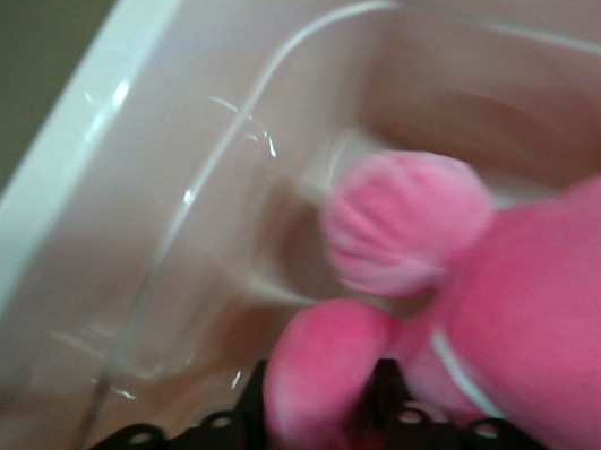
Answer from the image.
TCP vertical move in camera frame for the toy seen at [592, 323]: up
the toy seen at [592, 323] lateral position vs fingertips: right by 7.2 cm
the toy seen at [592, 323] camera depth: 11.3 cm
